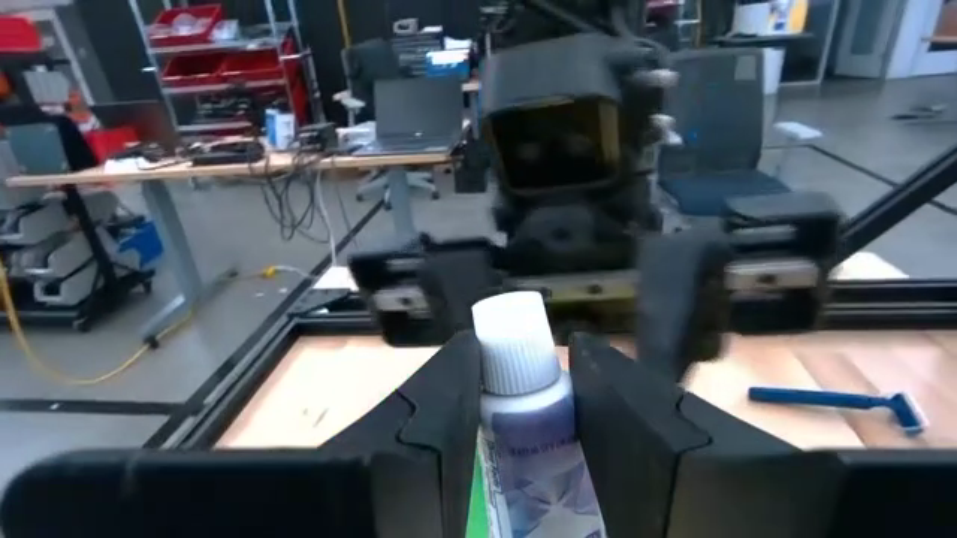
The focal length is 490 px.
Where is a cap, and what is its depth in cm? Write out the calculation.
Position in the image: (510, 319)
Endpoints: (508, 292), (524, 393)
Apparent span = √((524 - 508)² + (393 - 292)²) = 102 px
True span ≈ 2.1 cm
Depth = focal length · true span / apparent span = 490 · 2.1 / 102 = 10.1 cm
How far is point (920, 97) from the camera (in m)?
4.607
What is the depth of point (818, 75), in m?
4.703
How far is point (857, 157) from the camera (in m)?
3.571
